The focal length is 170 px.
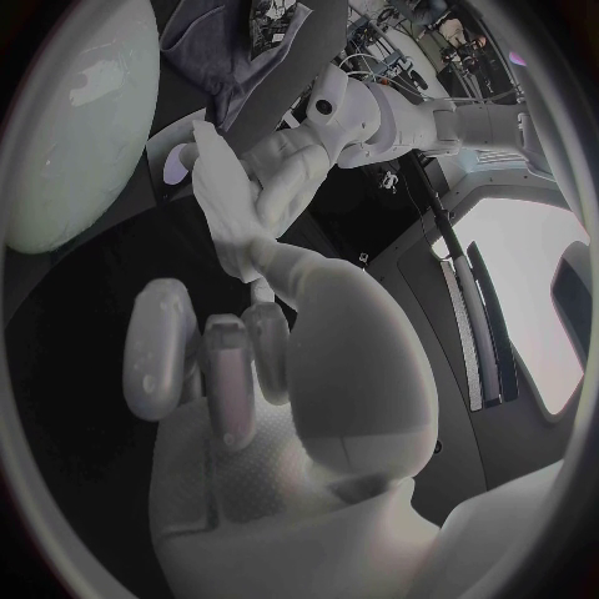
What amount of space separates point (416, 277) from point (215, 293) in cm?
207.1

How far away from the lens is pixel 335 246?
264.9 centimetres

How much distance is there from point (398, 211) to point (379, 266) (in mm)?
811

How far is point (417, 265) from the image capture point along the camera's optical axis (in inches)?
69.68

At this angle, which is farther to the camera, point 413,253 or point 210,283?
point 413,253

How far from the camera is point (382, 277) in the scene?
220.9cm

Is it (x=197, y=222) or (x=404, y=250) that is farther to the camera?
(x=404, y=250)

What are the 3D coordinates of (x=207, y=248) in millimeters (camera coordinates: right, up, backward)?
(-443, 208, -770)

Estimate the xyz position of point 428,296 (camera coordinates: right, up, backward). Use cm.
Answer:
(140.6, 3.1, -143.5)

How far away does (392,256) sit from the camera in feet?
7.464

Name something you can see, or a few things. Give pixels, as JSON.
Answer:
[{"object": "mask", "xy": [222, 200]}]

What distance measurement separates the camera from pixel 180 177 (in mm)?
295

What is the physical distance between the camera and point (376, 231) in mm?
2445

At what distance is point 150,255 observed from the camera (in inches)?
20.20

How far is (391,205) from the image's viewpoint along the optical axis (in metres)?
2.231

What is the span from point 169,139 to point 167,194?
0.118 m

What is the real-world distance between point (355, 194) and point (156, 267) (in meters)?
2.565
